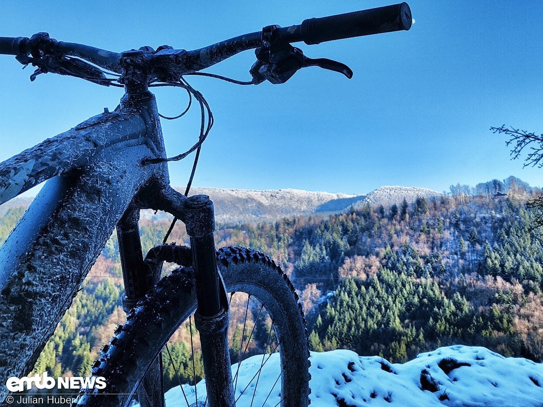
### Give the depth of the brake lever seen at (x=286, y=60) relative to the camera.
roughly 64.7 cm

